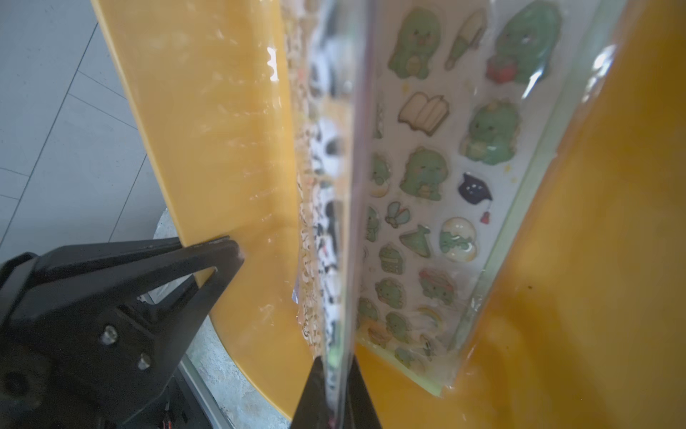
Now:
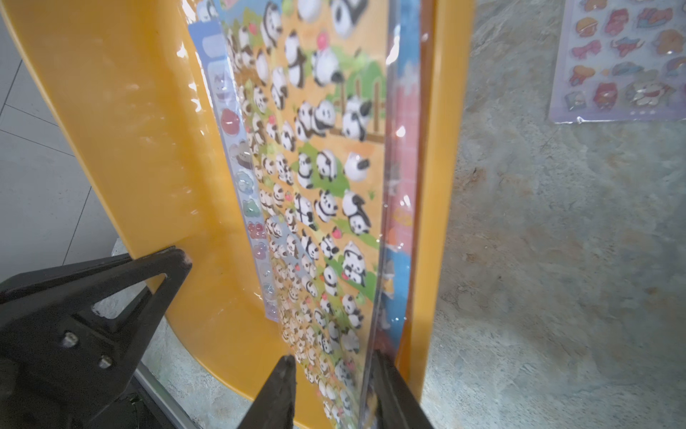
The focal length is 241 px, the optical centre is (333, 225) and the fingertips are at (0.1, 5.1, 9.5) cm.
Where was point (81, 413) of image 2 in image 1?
[115, 418]
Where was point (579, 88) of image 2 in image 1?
out of view
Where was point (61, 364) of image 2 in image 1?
[98, 363]
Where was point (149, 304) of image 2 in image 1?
[195, 299]
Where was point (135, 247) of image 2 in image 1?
[187, 234]
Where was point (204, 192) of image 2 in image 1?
[264, 177]
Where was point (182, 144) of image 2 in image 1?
[249, 116]
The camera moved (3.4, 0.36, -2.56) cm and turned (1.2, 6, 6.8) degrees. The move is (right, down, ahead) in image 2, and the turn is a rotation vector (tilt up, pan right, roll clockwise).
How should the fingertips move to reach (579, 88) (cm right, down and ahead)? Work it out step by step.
Match in image 1: out of view, so can't triangulate
Depth by eye ≈ 17.8 cm
Right of the camera ≈ 18.2 cm
Down from the camera ≈ -9.4 cm
Offset = (right, down, depth) − fingertips = (18.2, -9.4, 17.8) − (0.1, 5.1, 9.5) = (18.1, -14.5, 8.3) cm
Would the fingertips close on that exact spot? no
